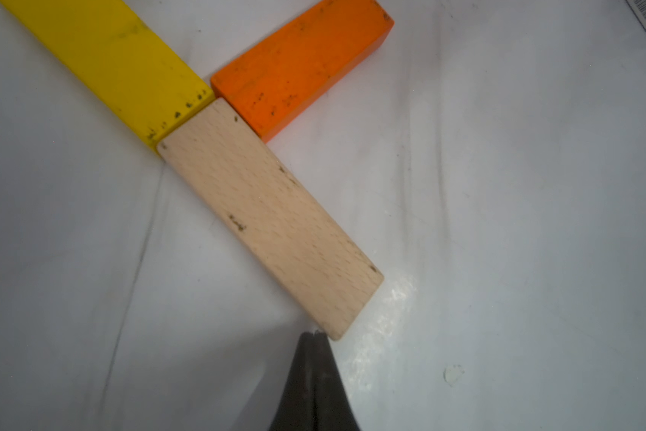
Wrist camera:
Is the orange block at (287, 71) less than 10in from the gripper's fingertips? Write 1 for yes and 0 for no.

1

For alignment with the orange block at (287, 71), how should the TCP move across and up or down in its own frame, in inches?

It's 0.4in left and 3.4in up in the gripper's frame.

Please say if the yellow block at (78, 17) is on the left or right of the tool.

I'm going with left.

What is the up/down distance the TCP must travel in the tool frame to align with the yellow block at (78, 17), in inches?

Should be 4.0in up.

